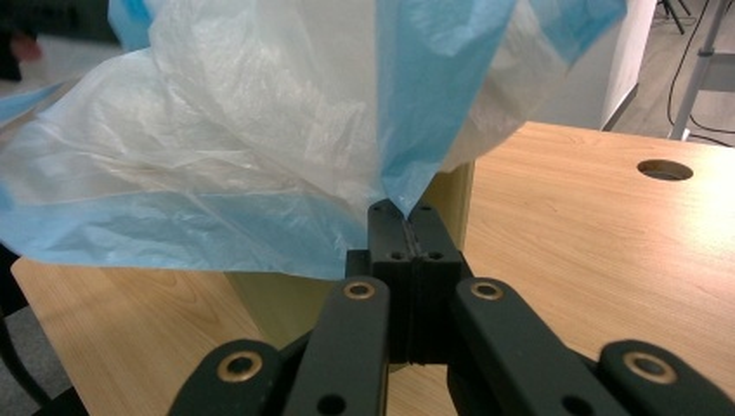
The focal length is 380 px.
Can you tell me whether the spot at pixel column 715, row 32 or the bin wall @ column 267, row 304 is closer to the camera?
The bin wall @ column 267, row 304
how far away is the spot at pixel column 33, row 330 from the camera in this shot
116.2cm
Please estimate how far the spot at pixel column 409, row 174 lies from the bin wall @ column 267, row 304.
16.8cm
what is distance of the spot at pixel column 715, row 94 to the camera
200.1cm
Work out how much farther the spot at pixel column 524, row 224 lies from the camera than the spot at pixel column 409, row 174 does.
26.6cm
